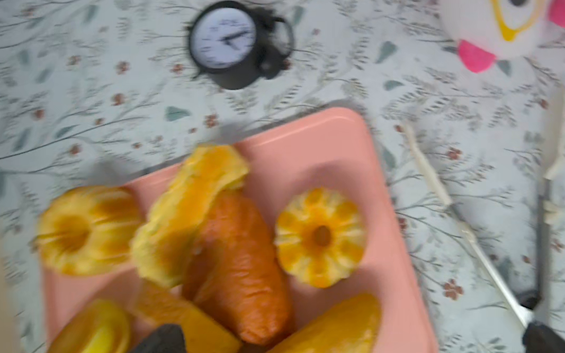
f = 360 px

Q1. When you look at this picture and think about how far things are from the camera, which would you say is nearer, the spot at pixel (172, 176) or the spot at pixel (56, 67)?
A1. the spot at pixel (172, 176)

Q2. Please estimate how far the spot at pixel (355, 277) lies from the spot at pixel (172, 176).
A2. 230 millimetres

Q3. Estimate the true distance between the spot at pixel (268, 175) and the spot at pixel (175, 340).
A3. 302 millimetres

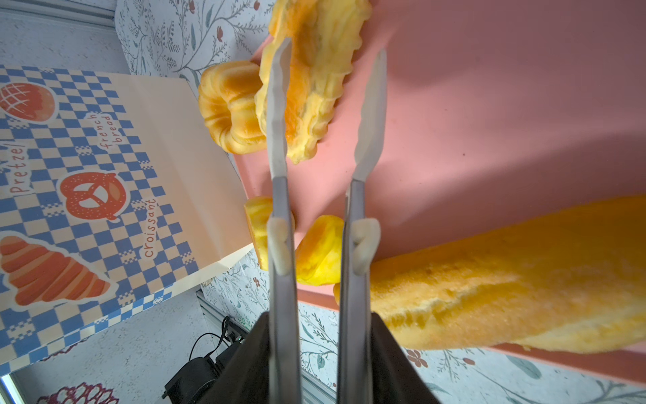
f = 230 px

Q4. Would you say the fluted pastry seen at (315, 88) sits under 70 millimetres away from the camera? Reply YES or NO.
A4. NO

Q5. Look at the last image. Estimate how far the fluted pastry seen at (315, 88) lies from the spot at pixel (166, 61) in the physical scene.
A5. 391 millimetres

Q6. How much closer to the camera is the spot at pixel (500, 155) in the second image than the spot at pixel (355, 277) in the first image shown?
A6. 227 millimetres

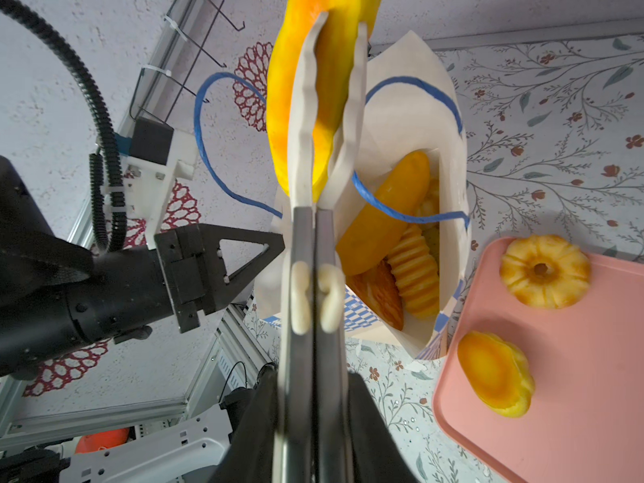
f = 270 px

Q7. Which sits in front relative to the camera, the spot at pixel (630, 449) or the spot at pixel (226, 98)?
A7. the spot at pixel (630, 449)

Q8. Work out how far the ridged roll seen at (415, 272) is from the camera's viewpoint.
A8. 391 millimetres

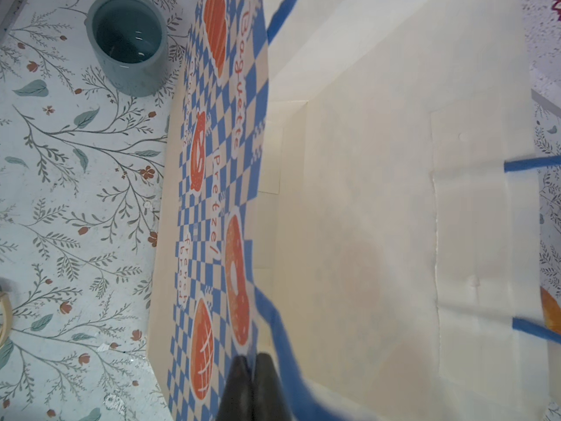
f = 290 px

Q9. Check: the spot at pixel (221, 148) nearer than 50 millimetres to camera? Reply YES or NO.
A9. NO

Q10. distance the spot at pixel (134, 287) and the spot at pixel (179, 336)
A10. 191 millimetres

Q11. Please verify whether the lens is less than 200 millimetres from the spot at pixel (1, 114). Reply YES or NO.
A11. NO

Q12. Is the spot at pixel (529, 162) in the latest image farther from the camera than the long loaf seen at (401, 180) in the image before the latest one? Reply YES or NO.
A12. NO

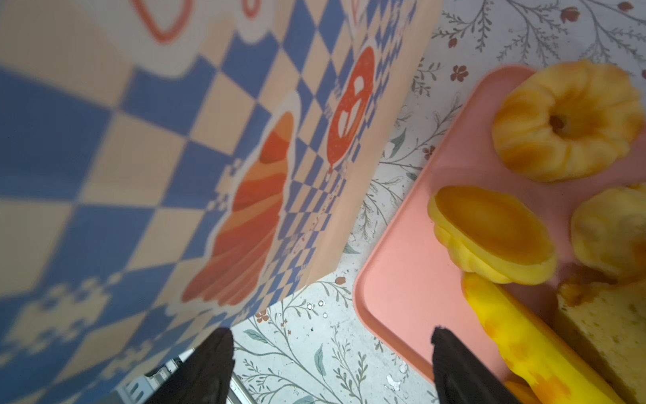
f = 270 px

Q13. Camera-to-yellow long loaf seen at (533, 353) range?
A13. 176 millimetres

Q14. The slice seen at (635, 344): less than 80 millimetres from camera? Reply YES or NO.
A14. NO

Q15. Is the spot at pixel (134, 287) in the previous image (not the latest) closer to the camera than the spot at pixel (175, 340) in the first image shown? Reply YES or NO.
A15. NO

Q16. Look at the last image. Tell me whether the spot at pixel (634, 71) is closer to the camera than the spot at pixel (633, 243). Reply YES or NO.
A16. NO

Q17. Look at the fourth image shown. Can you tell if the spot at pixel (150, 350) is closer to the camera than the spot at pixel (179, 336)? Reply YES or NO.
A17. NO

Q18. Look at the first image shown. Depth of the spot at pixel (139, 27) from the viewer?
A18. 492 millimetres

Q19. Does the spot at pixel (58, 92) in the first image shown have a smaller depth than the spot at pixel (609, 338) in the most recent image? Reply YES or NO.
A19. NO

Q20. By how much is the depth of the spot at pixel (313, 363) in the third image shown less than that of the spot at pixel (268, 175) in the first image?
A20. 327 millimetres

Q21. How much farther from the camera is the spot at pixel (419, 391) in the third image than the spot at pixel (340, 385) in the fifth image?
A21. 143 millimetres

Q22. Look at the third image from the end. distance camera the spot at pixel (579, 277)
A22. 302 millimetres

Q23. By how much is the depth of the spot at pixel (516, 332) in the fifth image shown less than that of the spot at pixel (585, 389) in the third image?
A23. 128 millimetres

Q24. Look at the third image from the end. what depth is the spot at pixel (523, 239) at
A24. 340 millimetres

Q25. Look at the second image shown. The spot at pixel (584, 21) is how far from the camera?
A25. 99 millimetres

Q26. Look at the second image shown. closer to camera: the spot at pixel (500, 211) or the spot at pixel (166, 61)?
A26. the spot at pixel (500, 211)

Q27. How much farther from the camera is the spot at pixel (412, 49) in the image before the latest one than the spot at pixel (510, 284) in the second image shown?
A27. 96 millimetres

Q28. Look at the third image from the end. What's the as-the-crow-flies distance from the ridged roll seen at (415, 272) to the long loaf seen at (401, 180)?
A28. 125 millimetres

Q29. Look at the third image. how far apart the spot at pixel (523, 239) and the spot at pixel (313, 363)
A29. 366 millimetres

